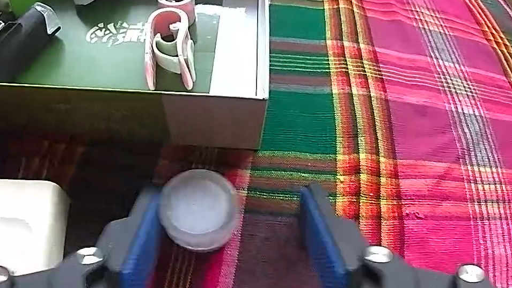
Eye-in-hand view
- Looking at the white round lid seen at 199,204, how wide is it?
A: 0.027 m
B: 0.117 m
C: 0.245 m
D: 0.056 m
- A
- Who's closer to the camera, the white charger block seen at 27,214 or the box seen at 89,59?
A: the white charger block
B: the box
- A
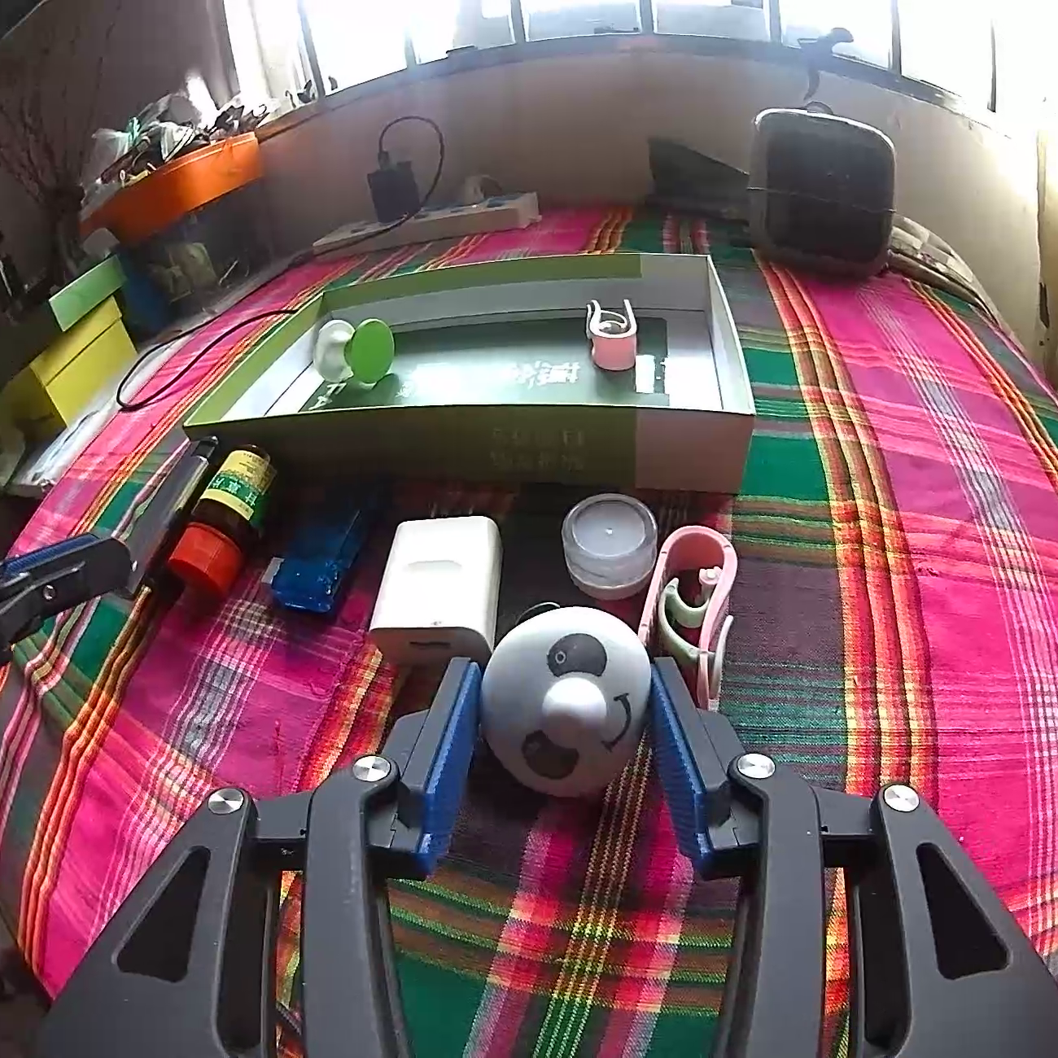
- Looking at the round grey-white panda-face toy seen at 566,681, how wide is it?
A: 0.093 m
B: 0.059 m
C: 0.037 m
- C
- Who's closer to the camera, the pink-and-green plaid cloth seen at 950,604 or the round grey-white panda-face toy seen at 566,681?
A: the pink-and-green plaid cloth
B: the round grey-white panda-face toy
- B
